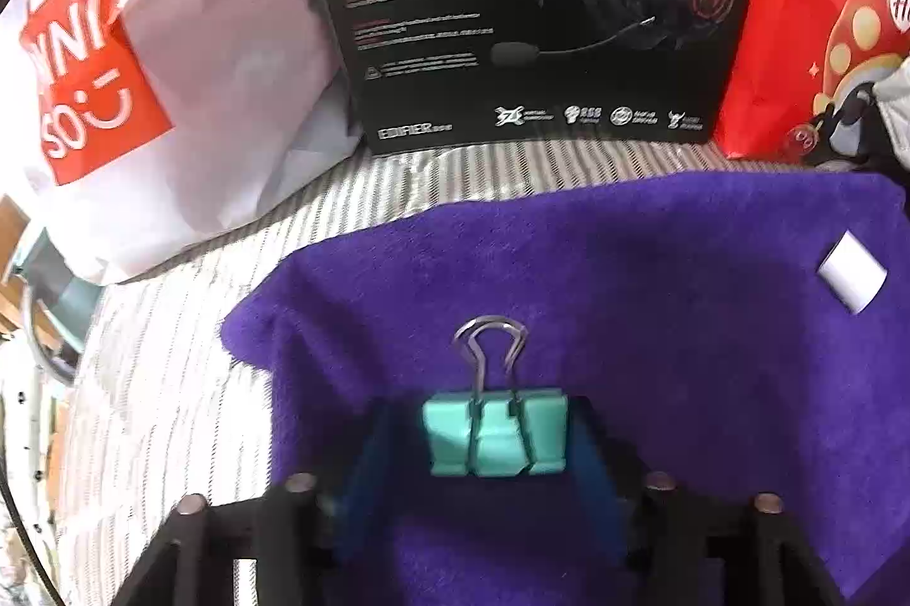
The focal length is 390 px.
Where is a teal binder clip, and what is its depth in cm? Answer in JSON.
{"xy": [483, 432], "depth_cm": 10.8}
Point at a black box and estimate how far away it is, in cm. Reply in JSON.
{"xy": [500, 3], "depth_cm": 13.5}
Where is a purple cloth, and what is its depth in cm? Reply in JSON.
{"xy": [676, 300], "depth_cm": 14.0}
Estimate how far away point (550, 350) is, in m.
0.135
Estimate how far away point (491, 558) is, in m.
0.102
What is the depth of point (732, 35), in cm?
13.4
